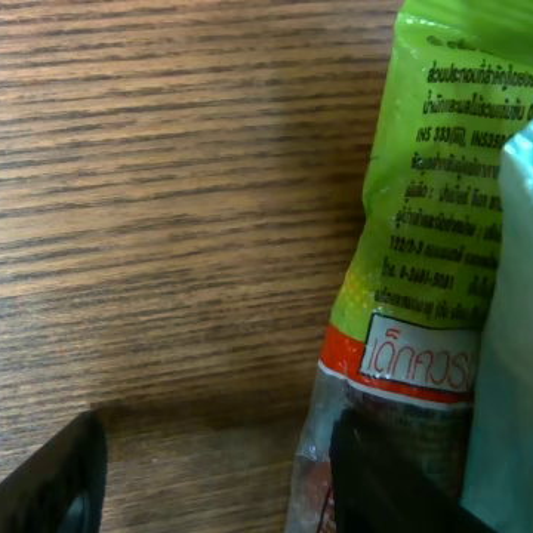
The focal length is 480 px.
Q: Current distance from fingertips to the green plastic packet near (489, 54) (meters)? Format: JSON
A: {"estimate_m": 0.086}
